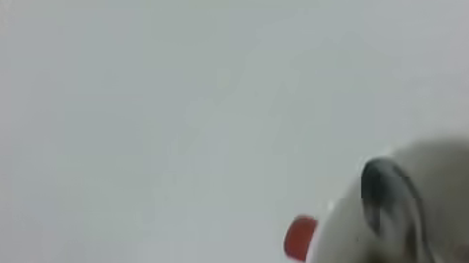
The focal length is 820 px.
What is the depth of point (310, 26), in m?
0.415
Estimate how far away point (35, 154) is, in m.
0.583
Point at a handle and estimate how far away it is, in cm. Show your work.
Pixel: (299, 235)
Endpoints: (292, 258), (306, 216)
Span in pixels = √((306 - 292)² + (258 - 216)²) = 44 px
Actual span ≈ 2.0 cm
Depth = focal length × actual span / span in pixels = 820 × 2.0 / 44 = 37.3 cm
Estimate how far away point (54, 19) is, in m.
0.634
